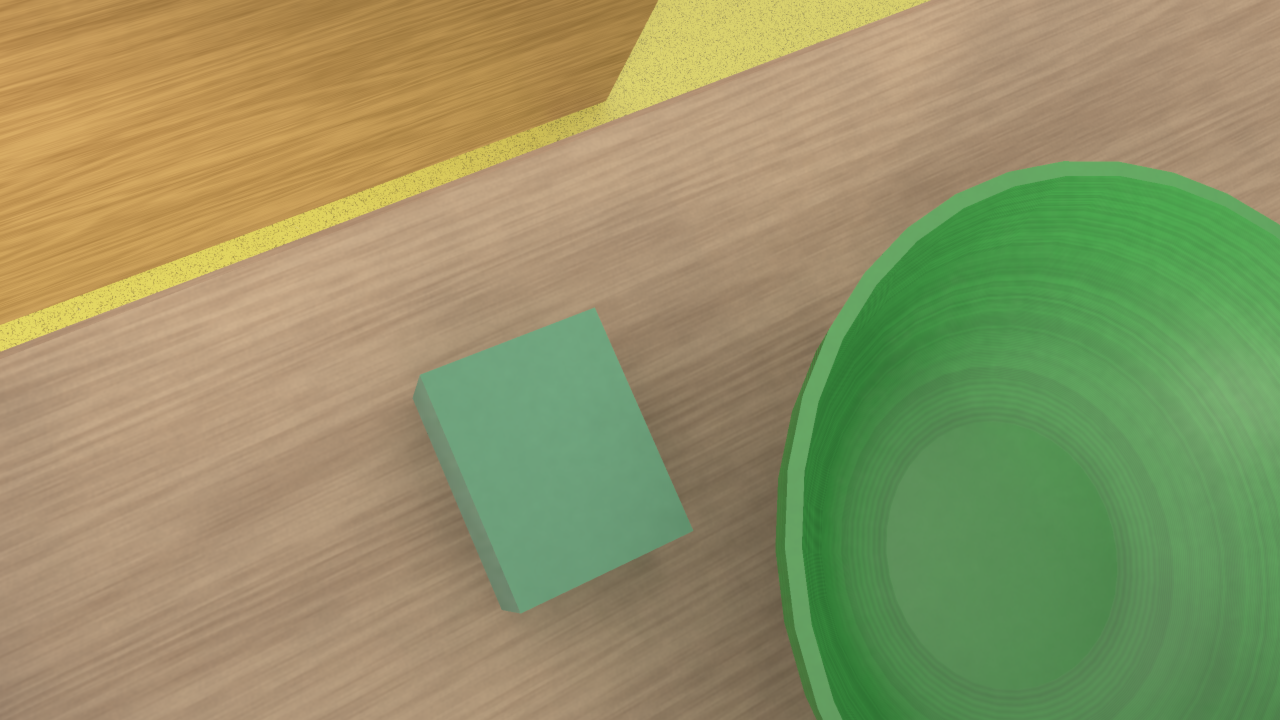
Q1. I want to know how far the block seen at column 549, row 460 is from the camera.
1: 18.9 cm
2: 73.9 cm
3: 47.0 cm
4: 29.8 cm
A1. 1: 18.9 cm

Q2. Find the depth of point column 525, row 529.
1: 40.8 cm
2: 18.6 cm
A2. 2: 18.6 cm

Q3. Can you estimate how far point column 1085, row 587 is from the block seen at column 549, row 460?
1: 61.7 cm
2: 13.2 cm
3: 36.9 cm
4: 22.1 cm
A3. 2: 13.2 cm

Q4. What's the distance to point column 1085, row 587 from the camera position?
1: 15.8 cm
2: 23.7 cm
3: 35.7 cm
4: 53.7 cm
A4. 2: 23.7 cm

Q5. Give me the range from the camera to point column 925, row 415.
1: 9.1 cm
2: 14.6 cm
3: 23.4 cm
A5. 3: 23.4 cm

